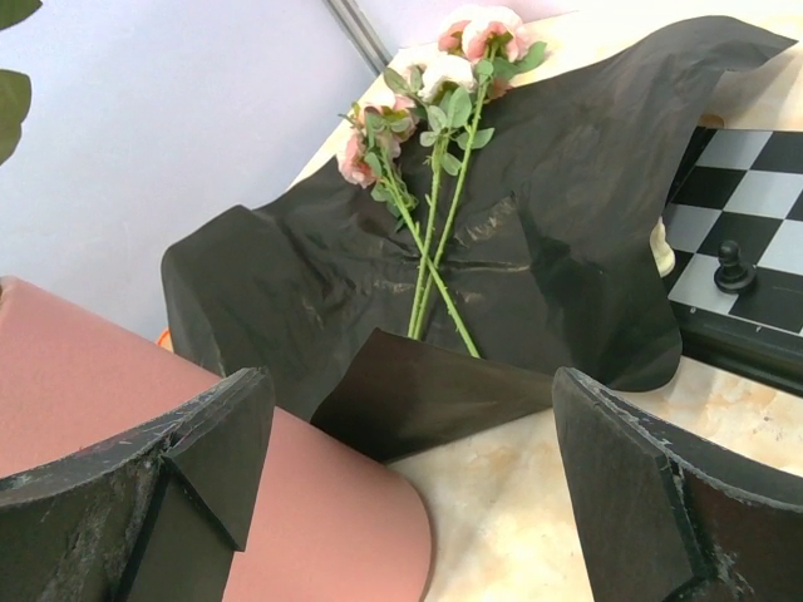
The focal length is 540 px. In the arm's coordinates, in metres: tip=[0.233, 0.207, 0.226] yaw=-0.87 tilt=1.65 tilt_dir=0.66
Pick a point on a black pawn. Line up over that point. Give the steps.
Black pawn: at (734, 275)
Where the gripper would land: (627, 596)
Gap right in the image ≈ 0.112 m
Gap up in the image ≈ 0.132 m
Image right, in the arm's axes = (cos(yaw), sin(yaw)) = (cos(-0.87), sin(-0.87)) = (0.645, -0.764)
Image up, in the arm's axes = (-sin(yaw), cos(yaw)) = (0.764, 0.645)
Move = gap right · image right + gap up · image up = 0.112 · (0.645, -0.764) + 0.132 · (0.764, 0.645) = (0.173, 0.000) m
New position = tip + move = (0.233, 0.207) + (0.173, 0.000) = (0.406, 0.207) m
Distance to move = √(0.173² + 0.000²) = 0.173 m
Lined up already (within 0.02 m)? 0.173 ≥ 0.02, so no
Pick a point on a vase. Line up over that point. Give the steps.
Vase: at (62, 379)
Where the gripper would land: (627, 596)
Gap right in the image ≈ -0.125 m
Gap up in the image ≈ 0.027 m
Image right, in the arm's axes = (cos(yaw), sin(yaw)) = (cos(-0.87), sin(-0.87)) = (0.645, -0.764)
Image up, in the arm's axes = (-sin(yaw), cos(yaw)) = (0.764, 0.645)
Move = gap right · image right + gap up · image up = -0.125 · (0.645, -0.764) + 0.027 · (0.764, 0.645) = (-0.060, 0.113) m
New position = tip + move = (0.233, 0.207) + (-0.060, 0.113) = (0.173, 0.320) m
Distance to move = √((-0.060)² + 0.113²) = 0.128 m
Lined up already (within 0.02 m)? 0.128 ≥ 0.02, so no
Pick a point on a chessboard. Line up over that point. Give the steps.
Chessboard: at (787, 193)
Where the gripper would land: (627, 596)
Gap right in the image ≈ 0.160 m
Gap up in the image ≈ 0.184 m
Image right, in the arm's axes = (cos(yaw), sin(yaw)) = (cos(-0.87), sin(-0.87)) = (0.645, -0.764)
Image up, in the arm's axes = (-sin(yaw), cos(yaw)) = (0.764, 0.645)
Move = gap right · image right + gap up · image up = 0.160 · (0.645, -0.764) + 0.184 · (0.764, 0.645) = (0.244, -0.004) m
New position = tip + move = (0.233, 0.207) + (0.244, -0.004) = (0.477, 0.203) m
Distance to move = √(0.244² + (-0.004)²) = 0.244 m
Lined up already (within 0.02 m)? 0.244 ≥ 0.02, so no
